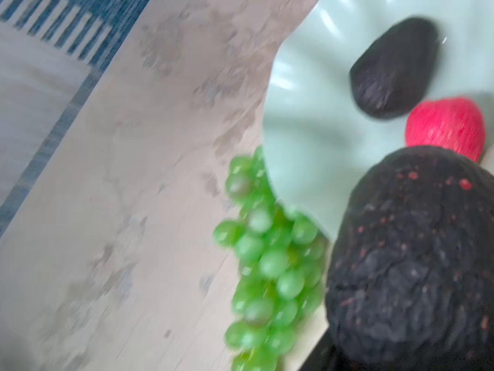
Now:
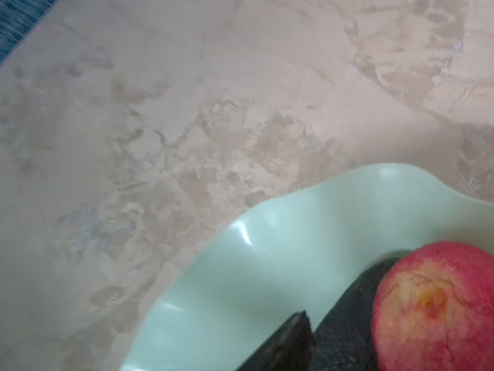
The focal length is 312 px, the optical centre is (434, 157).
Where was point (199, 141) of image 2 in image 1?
[275, 25]
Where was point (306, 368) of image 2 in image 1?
on the gripper
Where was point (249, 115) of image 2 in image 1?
[304, 3]
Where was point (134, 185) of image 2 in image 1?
[238, 60]
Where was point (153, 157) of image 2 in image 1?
[247, 42]
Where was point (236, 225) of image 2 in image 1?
[314, 9]
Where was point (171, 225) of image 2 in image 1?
[266, 71]
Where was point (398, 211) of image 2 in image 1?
out of view
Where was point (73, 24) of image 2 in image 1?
out of view
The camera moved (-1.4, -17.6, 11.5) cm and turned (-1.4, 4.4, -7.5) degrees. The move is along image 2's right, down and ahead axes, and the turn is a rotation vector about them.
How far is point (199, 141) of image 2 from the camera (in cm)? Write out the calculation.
Match in image 1: (275, 25)
Lens distortion: small, but non-square pixels can throw off triangulation
Depth by eye ≈ 25.3 cm
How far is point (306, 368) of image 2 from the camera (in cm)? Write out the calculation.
Match in image 1: it moves with the camera, so can't triangulate
Depth by eye ≈ 9.3 cm
